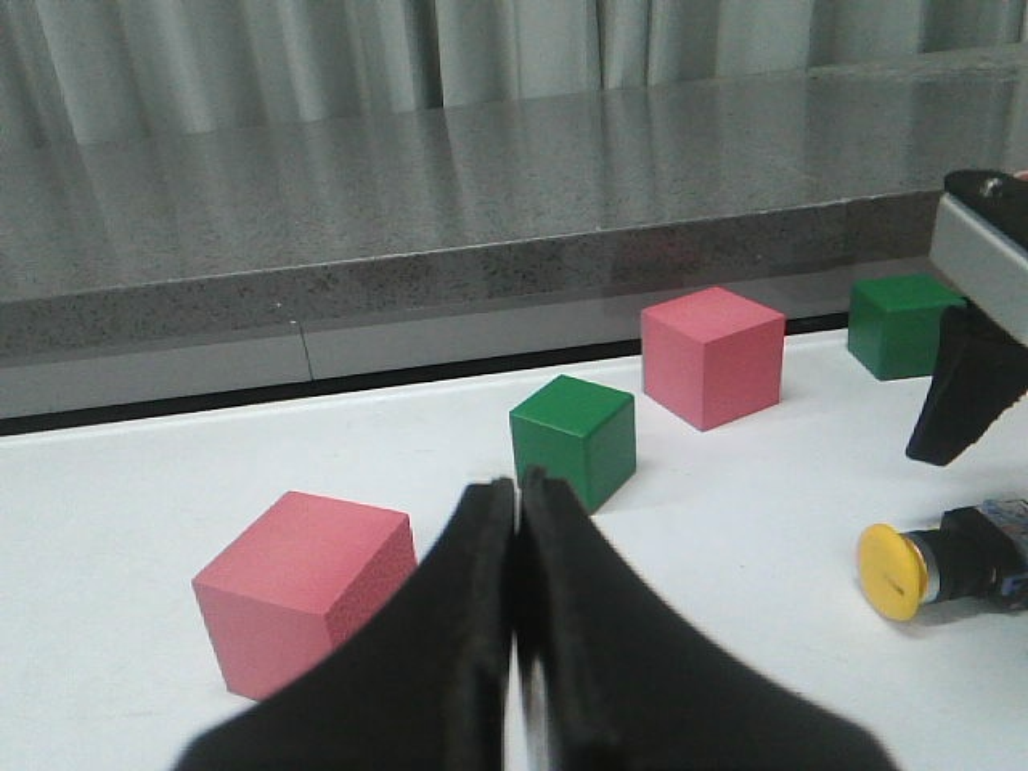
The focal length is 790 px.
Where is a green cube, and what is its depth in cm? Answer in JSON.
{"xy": [572, 429], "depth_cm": 39.3}
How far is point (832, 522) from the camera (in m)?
0.387
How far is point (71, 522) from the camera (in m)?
0.448
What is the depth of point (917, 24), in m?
1.134
